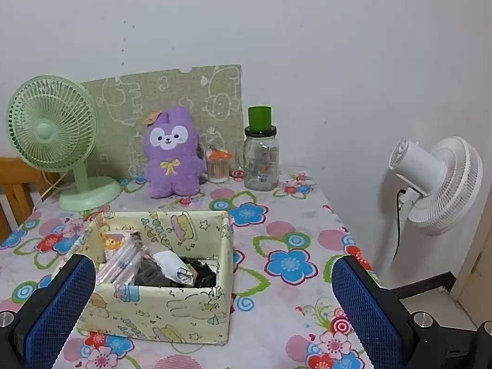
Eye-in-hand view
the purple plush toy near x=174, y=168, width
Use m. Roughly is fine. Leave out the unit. 0.12
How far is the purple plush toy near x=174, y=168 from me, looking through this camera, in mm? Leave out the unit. 644
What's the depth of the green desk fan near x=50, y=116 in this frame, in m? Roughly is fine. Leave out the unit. 0.50
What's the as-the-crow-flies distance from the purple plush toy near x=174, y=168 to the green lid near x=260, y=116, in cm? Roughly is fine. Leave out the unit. 22
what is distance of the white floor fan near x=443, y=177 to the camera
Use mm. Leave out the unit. 573
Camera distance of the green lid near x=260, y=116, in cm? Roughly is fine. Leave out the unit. 60
